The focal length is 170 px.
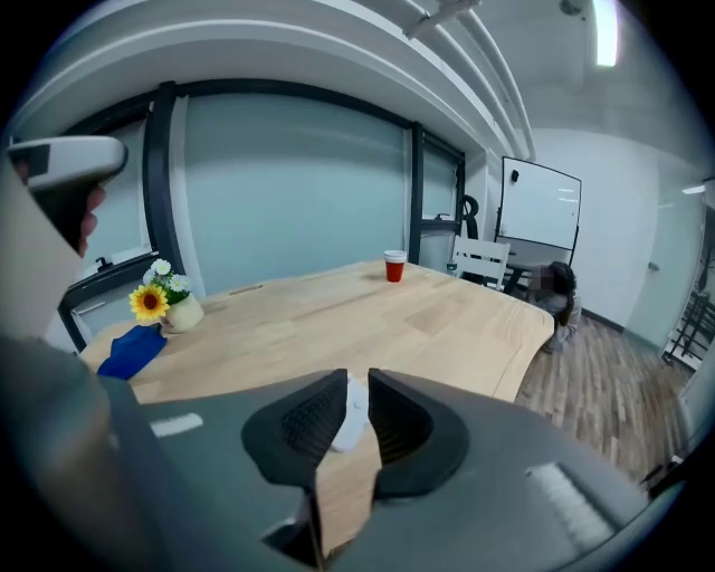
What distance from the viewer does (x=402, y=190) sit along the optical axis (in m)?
1.272

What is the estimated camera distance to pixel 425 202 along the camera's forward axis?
1.477 metres

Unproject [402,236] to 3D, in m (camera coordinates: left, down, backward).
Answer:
(-0.415, -0.453, -1.448)

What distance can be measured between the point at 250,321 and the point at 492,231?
2.644 metres

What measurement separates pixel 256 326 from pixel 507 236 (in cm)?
234.1

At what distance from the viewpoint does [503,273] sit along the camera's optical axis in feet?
2.929

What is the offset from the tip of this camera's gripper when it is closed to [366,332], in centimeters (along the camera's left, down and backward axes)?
(-2.8, 4.0, -22.7)

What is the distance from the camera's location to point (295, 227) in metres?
0.928

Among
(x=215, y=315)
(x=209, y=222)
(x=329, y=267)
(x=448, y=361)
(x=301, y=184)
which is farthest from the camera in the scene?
(x=329, y=267)

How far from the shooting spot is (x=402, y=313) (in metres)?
0.393

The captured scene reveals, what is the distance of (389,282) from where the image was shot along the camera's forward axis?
1.891 ft

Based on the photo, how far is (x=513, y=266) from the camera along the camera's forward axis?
2.878 feet

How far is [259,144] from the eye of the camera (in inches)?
25.67

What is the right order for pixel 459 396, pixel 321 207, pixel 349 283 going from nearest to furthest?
pixel 459 396, pixel 349 283, pixel 321 207

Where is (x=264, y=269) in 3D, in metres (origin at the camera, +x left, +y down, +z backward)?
(0.537, -0.098, -0.905)

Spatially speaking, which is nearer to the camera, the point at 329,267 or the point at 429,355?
the point at 429,355

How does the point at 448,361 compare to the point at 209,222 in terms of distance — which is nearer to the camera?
the point at 448,361

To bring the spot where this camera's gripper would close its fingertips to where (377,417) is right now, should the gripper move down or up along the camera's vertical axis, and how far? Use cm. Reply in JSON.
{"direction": "down", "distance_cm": 3.3}

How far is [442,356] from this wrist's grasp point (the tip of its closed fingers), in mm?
230

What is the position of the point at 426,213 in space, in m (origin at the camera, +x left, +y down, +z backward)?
(-0.696, -0.727, -1.533)

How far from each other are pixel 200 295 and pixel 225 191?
22.39 inches

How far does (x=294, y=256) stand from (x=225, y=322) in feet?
2.241

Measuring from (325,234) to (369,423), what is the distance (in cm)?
103.5

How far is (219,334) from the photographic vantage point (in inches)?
12.34

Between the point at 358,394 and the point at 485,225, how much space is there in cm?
235.0

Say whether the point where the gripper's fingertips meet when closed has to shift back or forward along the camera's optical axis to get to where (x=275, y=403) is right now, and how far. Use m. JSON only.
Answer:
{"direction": "back", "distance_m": 0.047}

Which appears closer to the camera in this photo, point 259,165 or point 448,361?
point 448,361
